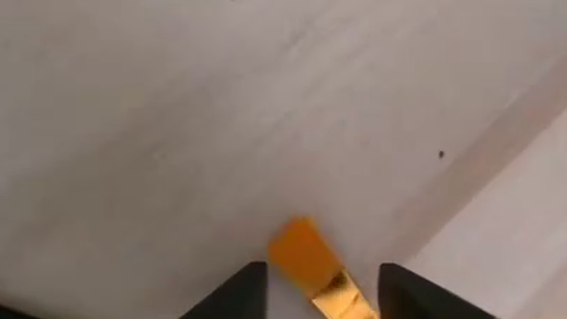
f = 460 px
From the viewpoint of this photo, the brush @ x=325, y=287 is 0.114 m away.
